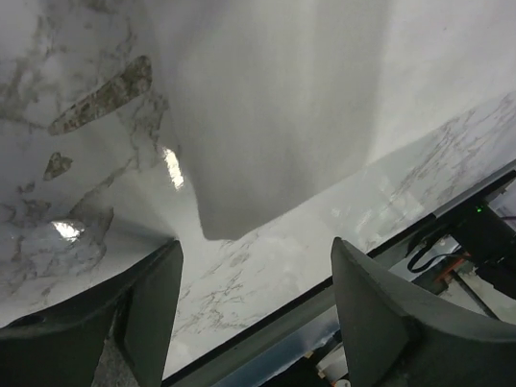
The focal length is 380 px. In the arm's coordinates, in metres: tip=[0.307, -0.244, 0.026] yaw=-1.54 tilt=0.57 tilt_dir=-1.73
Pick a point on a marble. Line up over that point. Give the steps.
Marble: at (81, 157)
Where the gripper would land: (230, 214)
Offset right in the picture ≈ -0.038 m
Offset up in the picture ≈ 0.063 m
Picture right, in the arm's axes = (cos(yaw), sin(yaw)) = (cos(-1.54), sin(-1.54)) = (0.031, -1.000)
Picture up, in the arm's axes = (-sin(yaw), cos(yaw)) = (1.000, 0.031)
Move = offset right × picture right + offset up × picture up = -0.038 × (0.031, -1.000) + 0.063 × (1.000, 0.031) = (0.062, 0.040) m
Target = tip + move = (0.307, -0.244) + (0.062, 0.040) = (0.369, -0.204) m
Distance to move = √(0.062² + 0.040²) = 0.074 m
Lined up before moving (within 0.02 m)? 0.074 ≥ 0.02, so no
